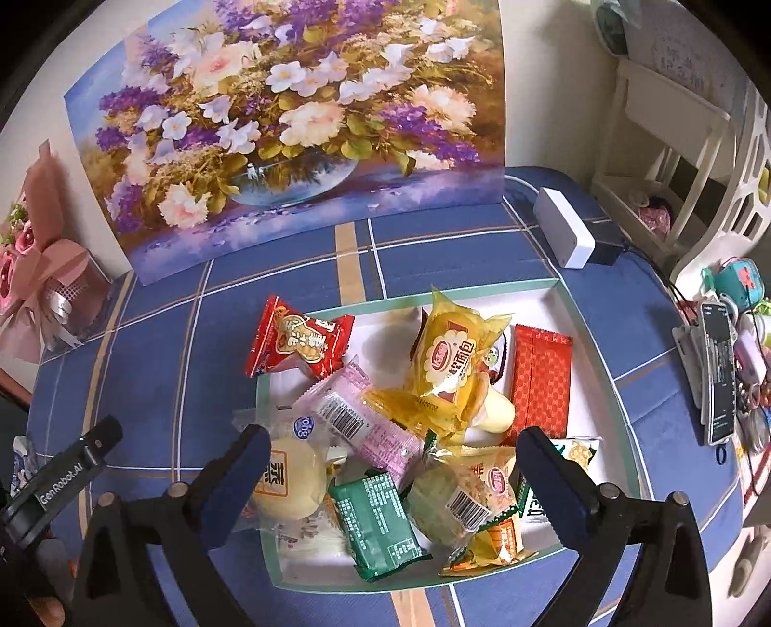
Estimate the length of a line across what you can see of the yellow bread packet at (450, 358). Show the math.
True size ~ 9.3 cm
Endpoints: (405, 427), (479, 315)
Apparent size = sqrt((479 - 405)**2 + (427 - 315)**2) = 134 px
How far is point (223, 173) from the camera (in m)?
0.285
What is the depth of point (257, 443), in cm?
9.2
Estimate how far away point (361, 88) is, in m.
0.242
